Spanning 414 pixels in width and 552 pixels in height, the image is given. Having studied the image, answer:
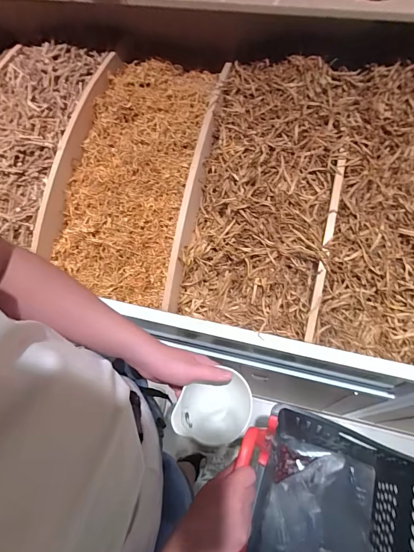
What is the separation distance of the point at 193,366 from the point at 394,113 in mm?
634

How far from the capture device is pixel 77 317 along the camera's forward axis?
1.488ft

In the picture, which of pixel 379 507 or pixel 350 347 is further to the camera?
pixel 379 507

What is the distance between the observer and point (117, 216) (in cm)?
73.2

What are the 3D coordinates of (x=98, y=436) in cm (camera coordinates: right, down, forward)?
(-9.8, 15.0, 31.4)

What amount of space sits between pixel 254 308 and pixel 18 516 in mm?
470

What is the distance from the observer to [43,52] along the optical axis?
2.766 feet

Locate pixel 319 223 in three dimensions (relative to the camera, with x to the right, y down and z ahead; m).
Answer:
(0.231, -0.107, 0.609)

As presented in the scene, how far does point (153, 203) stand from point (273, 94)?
0.358m

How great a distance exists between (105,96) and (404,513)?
4.456 feet

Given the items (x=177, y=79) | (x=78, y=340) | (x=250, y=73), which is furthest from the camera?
(x=177, y=79)

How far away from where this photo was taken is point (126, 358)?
18.75 inches

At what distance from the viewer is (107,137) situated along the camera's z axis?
791mm

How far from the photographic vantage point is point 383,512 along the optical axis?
93.4 centimetres

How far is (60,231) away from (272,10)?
25.69 inches

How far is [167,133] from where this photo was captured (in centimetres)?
71.8

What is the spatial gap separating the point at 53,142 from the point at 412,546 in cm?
132.8

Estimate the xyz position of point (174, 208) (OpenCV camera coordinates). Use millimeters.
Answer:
(-69, -155, 719)

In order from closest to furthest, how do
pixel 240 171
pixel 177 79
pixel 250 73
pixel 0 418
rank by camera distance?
pixel 0 418
pixel 240 171
pixel 250 73
pixel 177 79

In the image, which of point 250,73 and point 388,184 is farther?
point 250,73

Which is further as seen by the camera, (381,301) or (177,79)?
(177,79)

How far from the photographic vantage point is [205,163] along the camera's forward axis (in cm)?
69.3

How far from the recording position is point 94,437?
0.309 m
